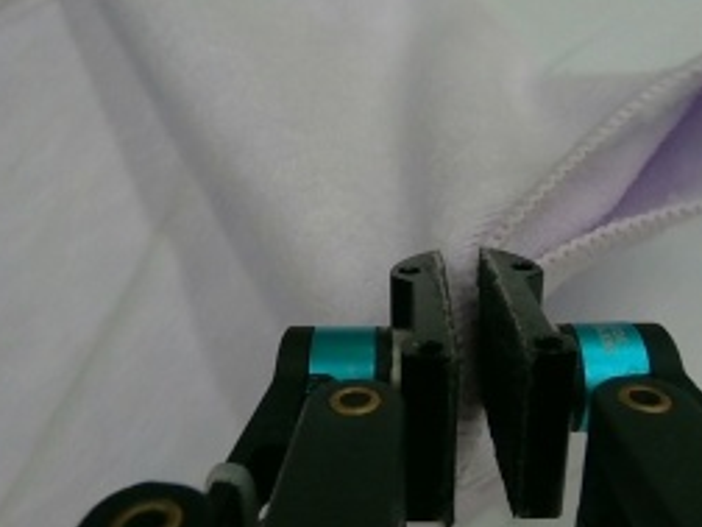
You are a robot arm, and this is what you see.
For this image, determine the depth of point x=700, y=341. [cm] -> 14.1 cm
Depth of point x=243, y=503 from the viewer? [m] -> 0.064 m
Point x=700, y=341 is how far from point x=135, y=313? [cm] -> 16.1 cm
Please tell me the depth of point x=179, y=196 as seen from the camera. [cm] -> 21.7 cm
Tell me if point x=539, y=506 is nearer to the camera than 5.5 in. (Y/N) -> Y
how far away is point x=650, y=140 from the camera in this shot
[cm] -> 13.4 cm
